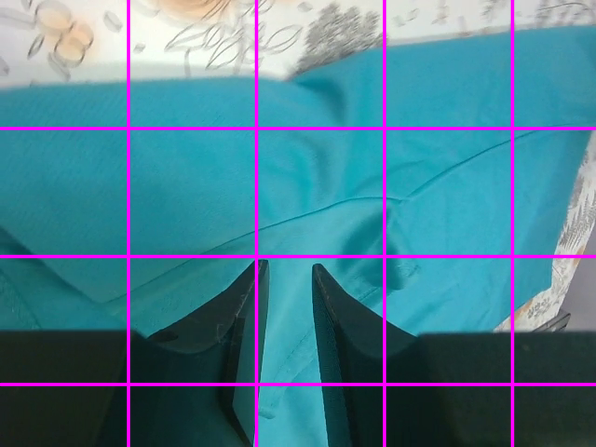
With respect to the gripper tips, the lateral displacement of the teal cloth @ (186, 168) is 3.7 cm left.
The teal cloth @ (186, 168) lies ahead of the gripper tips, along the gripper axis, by 2.0 cm.
